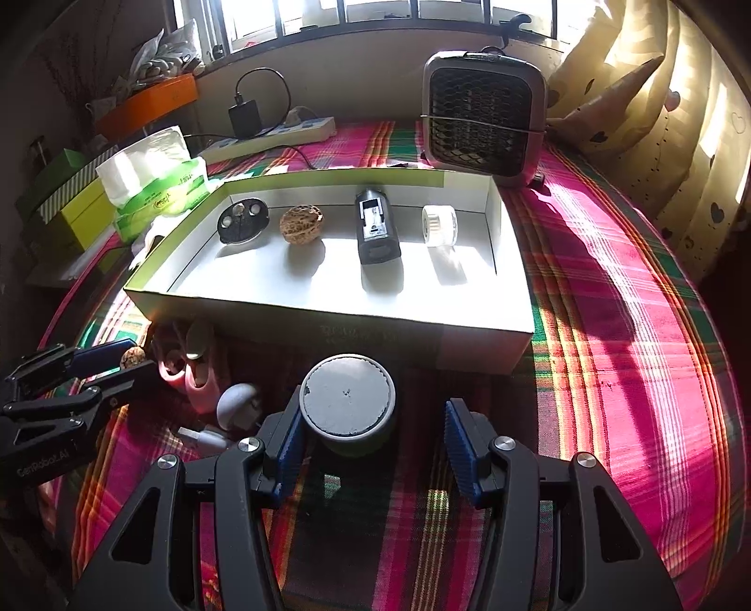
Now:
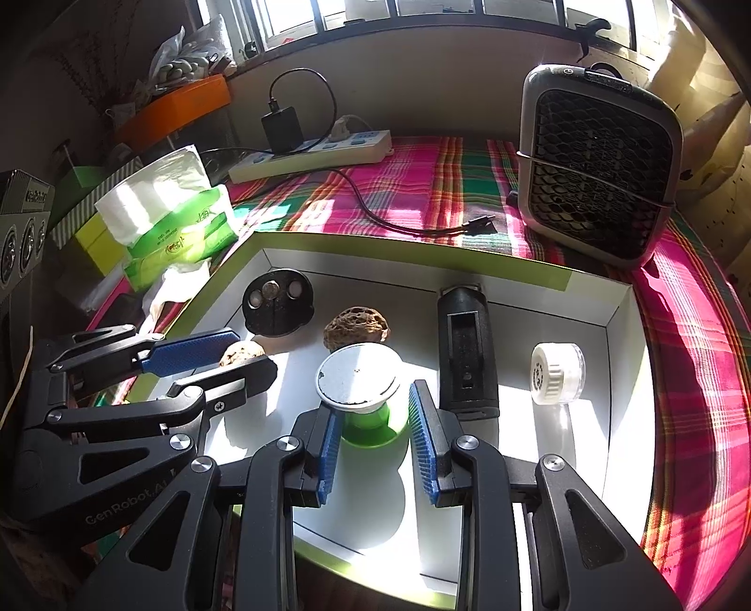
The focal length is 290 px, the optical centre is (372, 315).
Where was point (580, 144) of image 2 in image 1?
[460, 100]
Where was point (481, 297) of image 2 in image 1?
[383, 194]
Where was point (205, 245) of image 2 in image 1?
[186, 200]
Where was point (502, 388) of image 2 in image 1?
[404, 243]
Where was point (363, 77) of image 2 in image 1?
[314, 74]
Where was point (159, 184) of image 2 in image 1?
[151, 155]
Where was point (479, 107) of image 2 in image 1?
[412, 95]
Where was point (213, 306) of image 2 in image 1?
[198, 225]
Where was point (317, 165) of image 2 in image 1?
[273, 145]
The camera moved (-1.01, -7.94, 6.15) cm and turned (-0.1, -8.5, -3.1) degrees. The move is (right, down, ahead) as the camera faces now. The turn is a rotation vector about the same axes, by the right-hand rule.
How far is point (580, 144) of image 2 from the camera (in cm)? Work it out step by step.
Same point in image 1: (460, 100)
Lens distortion: too large to triangulate
Depth ~ 11.6 cm
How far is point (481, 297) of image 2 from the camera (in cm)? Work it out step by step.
Same point in image 1: (383, 194)
Lens distortion: too large to triangulate
Depth ~ 13.4 cm
